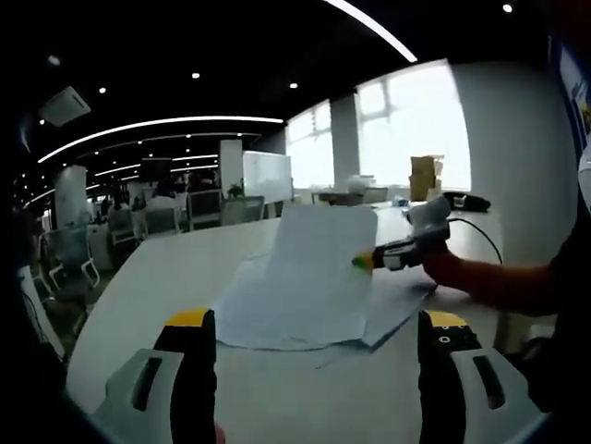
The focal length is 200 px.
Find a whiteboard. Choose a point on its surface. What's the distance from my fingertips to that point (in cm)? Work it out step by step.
Where the fingertips would meet: pixel (309, 297), depth ≈ 12.4 cm
Whiteboard: pixel (268, 170), depth ≈ 221.2 cm
Ahead = object depth - fingertip depth = 221.2 - 12.4 = 208.8 cm
Right of the fingertips ≈ -52.7 cm
Down from the fingertips ≈ -66.5 cm
Distance = sqrt(ahead^2 + right^2 + down^2) = sqrt(208.8^2 + (-52.7)^2 + (-66.5)^2) = 225.4 cm
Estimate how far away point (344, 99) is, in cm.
295.0
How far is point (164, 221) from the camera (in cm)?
174.4
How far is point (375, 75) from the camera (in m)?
2.31
